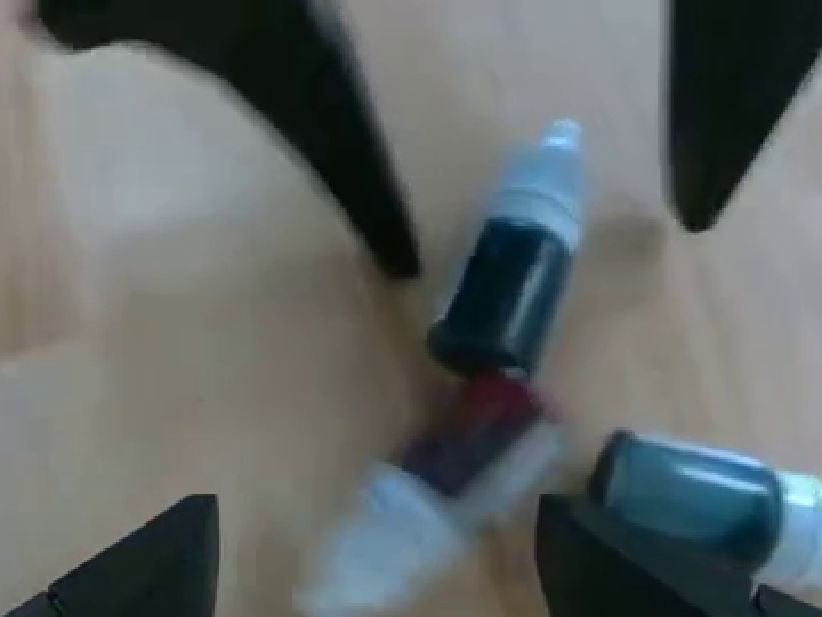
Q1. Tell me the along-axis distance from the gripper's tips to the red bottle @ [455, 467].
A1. 0.3 in

